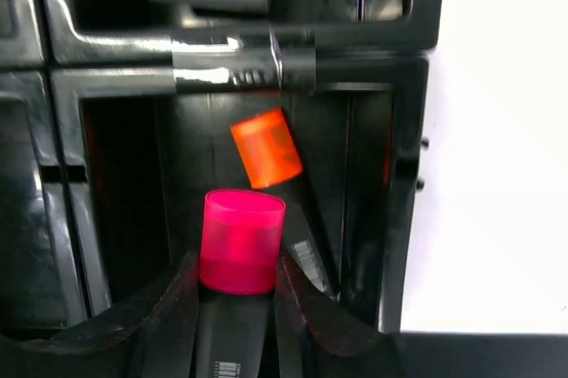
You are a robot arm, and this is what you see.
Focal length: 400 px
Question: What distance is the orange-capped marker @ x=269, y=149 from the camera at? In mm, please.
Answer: 191

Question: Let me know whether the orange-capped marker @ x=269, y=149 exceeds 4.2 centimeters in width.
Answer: No

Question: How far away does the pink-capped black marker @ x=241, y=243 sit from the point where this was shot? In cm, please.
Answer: 13.4

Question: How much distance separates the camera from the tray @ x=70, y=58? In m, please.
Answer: 0.126

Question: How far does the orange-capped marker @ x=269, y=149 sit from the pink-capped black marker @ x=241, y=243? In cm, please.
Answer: 7.1

